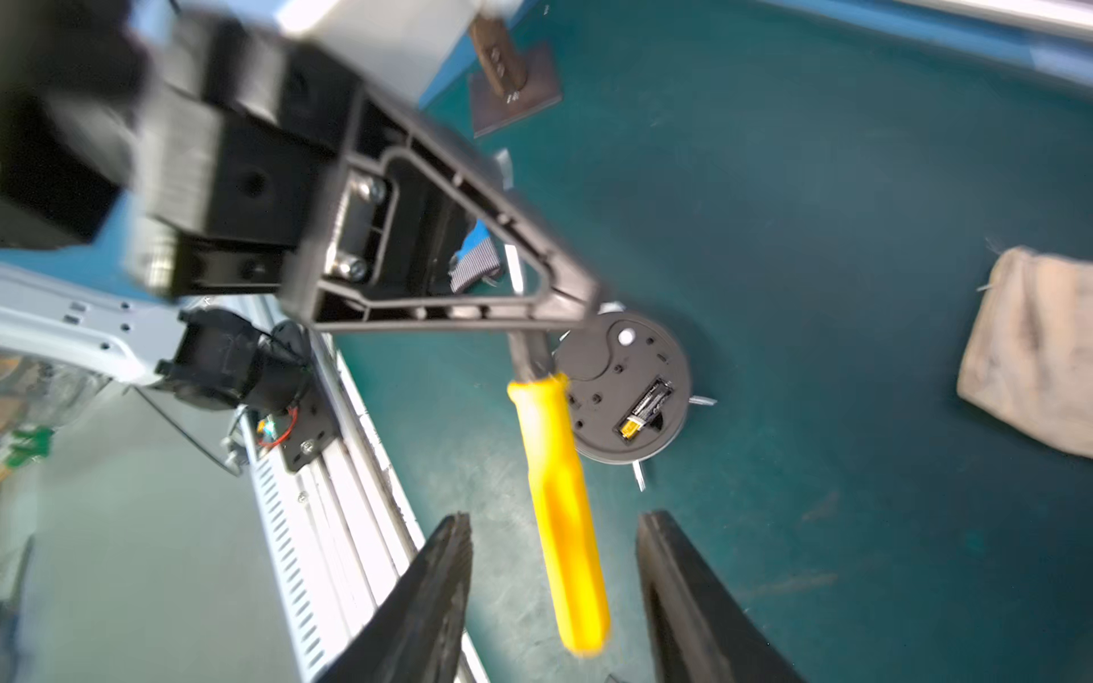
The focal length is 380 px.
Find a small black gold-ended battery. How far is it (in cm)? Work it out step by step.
Position in the image: (646, 407)
Edge pixels: (624, 439), (669, 382)
Apparent size = sqrt((669 - 624)**2 + (439 - 382)**2) = 73 px
True size ~ 5.5 cm
Distance = focal length * true size / apparent size = 380 * 5.5 / 73 = 28.6 cm
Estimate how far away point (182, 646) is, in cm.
41.1
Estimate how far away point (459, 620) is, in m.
0.084
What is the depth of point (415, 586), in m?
0.073
